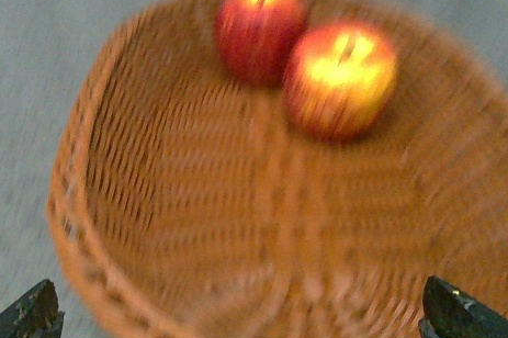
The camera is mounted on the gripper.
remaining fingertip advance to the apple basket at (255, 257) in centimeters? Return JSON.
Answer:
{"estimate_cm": 10.8}
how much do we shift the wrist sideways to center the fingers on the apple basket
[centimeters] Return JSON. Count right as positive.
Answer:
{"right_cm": 2.4}
